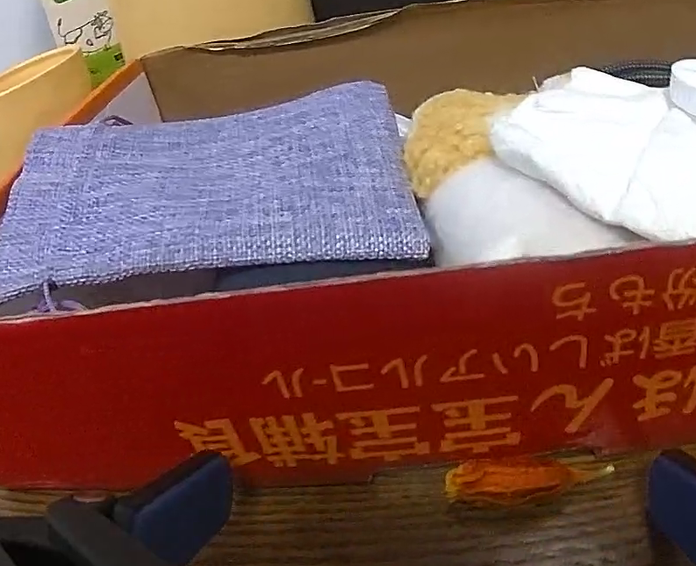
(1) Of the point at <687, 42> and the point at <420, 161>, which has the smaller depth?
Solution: The point at <420, 161>
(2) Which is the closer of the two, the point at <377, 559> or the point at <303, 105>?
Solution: The point at <377, 559>
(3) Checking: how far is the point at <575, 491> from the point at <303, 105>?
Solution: 6.8 in
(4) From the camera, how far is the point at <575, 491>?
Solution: 6.0 in
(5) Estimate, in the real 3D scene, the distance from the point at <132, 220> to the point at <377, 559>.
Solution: 4.9 in
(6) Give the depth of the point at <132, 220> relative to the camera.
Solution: 7.8 in
